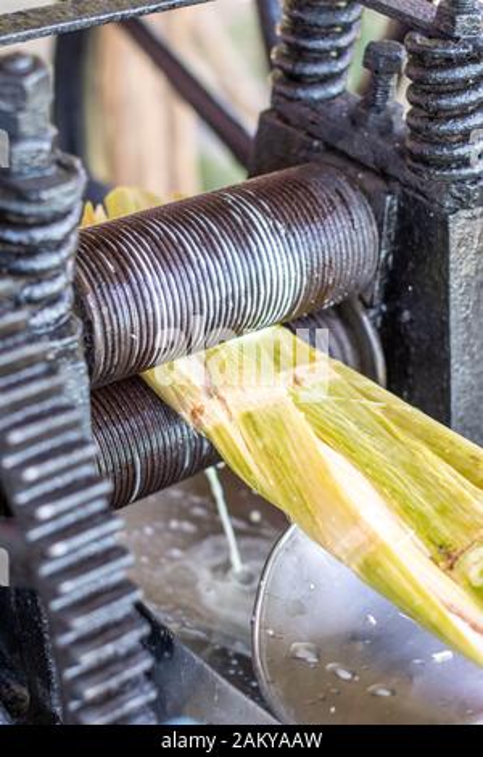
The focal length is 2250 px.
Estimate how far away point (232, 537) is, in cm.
149.9
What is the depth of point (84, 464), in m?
1.097
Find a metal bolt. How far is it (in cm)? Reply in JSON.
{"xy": [382, 73], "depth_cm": 134.5}
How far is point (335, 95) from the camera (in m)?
1.392
